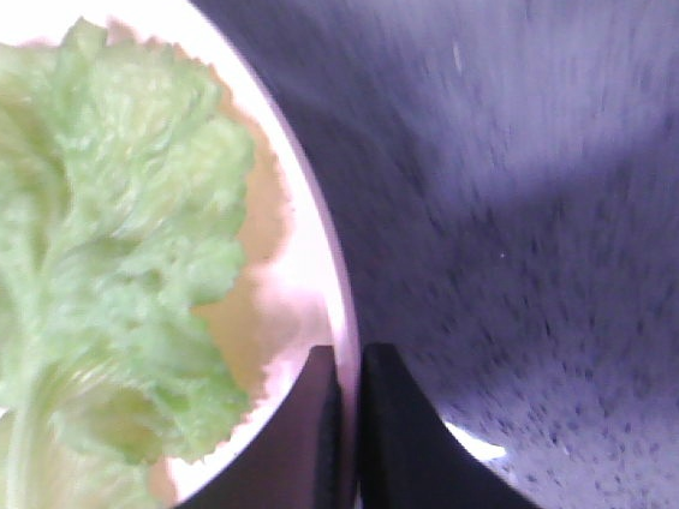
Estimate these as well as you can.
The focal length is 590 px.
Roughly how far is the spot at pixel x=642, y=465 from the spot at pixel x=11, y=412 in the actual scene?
roughly 16.4 cm

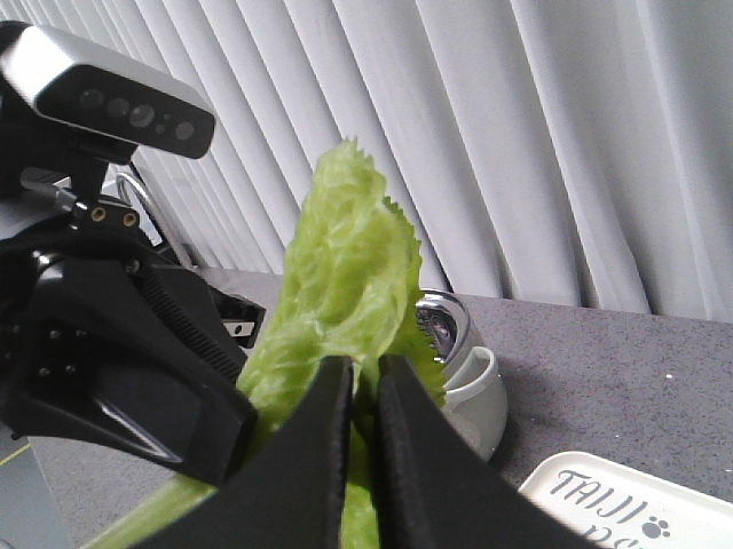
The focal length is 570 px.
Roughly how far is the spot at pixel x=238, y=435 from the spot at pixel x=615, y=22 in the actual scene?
roughly 57.6 cm

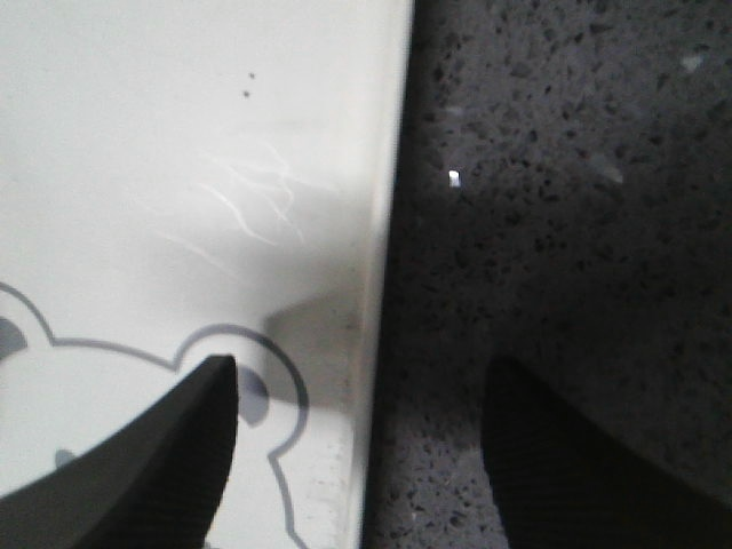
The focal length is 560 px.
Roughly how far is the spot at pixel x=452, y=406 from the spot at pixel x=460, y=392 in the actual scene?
roughly 0.4 cm

